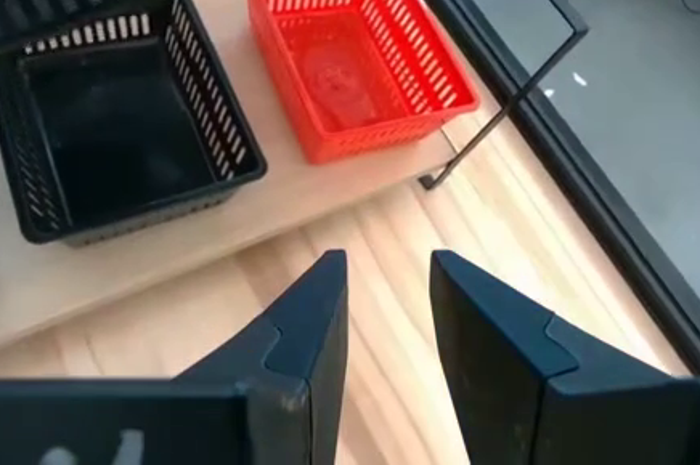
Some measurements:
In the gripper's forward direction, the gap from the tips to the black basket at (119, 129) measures 20.8 cm.
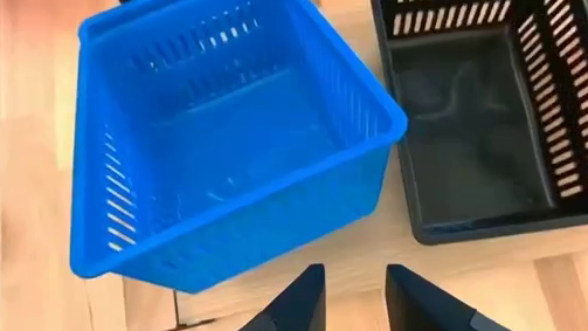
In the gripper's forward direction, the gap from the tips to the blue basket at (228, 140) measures 15.6 cm.
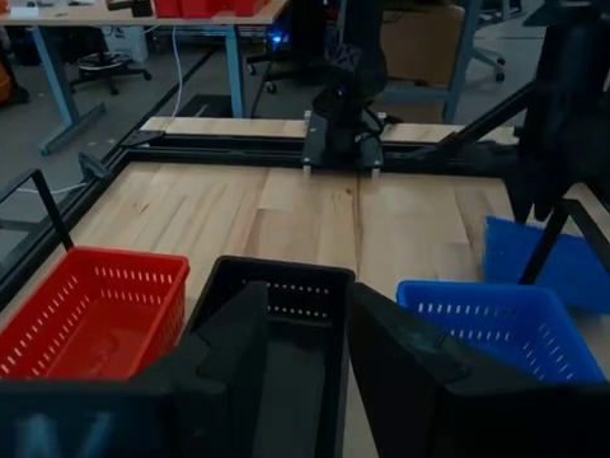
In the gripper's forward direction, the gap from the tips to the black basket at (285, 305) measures 22.3 cm.
